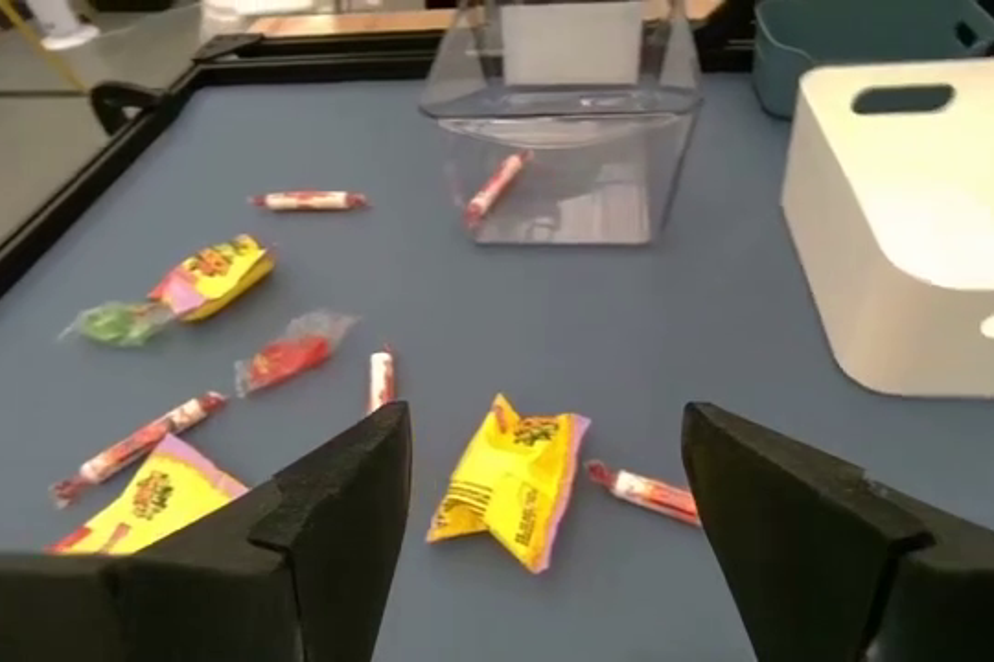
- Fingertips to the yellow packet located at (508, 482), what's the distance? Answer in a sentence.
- The distance from the fingertips to the yellow packet located at (508, 482) is 154 mm.
